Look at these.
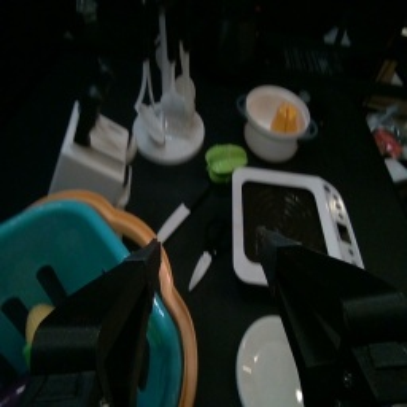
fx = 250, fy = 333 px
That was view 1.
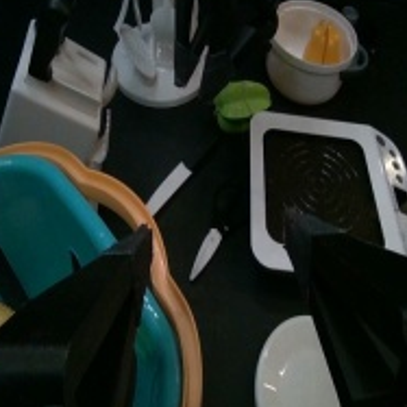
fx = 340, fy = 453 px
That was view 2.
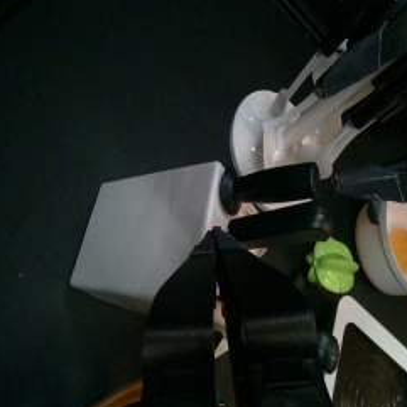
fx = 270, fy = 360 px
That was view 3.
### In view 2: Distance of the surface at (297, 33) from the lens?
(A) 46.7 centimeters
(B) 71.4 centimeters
A

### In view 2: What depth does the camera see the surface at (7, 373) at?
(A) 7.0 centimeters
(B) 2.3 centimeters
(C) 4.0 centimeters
A

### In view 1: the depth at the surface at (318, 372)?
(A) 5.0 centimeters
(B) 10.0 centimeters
B

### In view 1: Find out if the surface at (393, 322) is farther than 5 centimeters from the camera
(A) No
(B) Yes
B

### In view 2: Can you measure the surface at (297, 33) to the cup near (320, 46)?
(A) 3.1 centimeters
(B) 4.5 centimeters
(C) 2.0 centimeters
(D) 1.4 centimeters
B

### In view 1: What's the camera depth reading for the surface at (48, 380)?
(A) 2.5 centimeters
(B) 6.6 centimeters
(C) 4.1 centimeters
B

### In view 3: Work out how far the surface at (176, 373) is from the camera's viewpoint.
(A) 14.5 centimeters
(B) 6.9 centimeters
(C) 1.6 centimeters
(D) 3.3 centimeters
B

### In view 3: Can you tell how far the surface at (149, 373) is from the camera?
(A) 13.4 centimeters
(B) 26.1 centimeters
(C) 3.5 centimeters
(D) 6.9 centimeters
D

